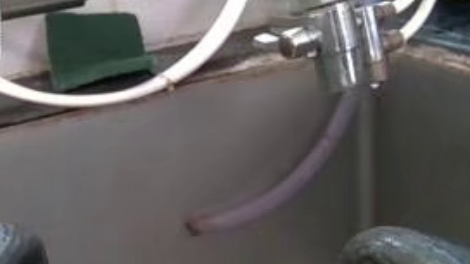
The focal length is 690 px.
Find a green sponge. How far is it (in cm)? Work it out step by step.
Position in the image: (92, 45)
Opposite edges: (48, 55), (141, 33)
Apparent span = sqrt((141 - 48)^2 + (55 - 33)^2) = 96 px
Actual span: about 6.2 cm
Distance = focal length * actual span / apparent span = 690 * 6.2 / 96 = 44.6 cm
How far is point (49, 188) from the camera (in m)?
0.421
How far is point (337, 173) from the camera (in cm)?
48.0
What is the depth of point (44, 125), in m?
0.407
